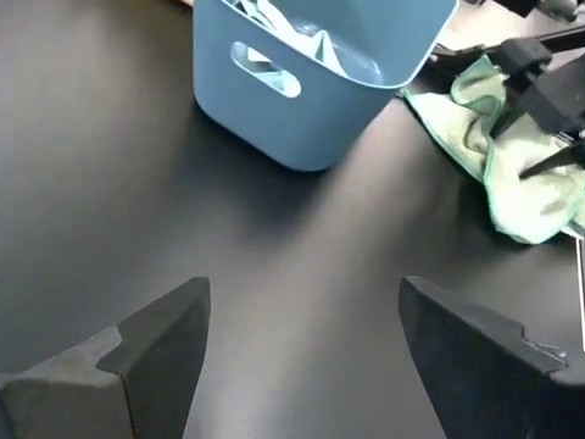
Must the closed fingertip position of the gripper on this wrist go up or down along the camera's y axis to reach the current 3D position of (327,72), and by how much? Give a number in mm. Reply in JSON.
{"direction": "up", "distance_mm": 119}

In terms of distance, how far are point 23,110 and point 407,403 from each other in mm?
367

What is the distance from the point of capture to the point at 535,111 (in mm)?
365

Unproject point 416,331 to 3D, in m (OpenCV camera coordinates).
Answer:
(0.030, 0.027, 0.097)

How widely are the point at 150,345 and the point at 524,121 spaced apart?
1.626 feet

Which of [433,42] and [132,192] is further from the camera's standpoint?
[433,42]

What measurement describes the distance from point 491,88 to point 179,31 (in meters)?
0.375

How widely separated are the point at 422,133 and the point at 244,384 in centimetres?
35.2

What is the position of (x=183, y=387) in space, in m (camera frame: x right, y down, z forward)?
(-0.024, 0.036, 0.083)

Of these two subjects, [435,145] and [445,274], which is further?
[435,145]

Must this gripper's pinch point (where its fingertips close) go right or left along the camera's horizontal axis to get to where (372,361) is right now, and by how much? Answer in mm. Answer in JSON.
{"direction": "right", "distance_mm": 54}

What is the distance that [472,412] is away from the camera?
76 mm

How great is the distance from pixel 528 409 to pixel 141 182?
292 mm

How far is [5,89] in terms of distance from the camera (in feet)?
1.005

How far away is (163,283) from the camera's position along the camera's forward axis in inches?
10.46

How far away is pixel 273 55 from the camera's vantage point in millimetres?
277

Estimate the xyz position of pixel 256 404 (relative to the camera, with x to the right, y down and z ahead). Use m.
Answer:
(-0.023, 0.116, 0.244)

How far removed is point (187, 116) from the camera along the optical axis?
358mm

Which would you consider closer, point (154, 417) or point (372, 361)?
point (154, 417)

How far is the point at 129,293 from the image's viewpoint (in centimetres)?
25.4

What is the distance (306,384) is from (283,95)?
0.206m

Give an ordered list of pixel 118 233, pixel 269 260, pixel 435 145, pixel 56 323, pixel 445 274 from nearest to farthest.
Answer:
pixel 56 323 → pixel 118 233 → pixel 269 260 → pixel 445 274 → pixel 435 145

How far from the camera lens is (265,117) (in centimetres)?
32.2

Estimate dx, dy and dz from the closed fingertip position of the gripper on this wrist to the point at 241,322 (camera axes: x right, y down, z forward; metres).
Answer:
(-0.039, 0.051, 0.161)

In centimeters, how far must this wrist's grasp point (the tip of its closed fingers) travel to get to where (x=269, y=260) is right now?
19.7

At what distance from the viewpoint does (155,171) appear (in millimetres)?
313

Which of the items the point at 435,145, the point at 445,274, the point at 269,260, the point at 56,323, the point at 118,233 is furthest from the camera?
the point at 435,145
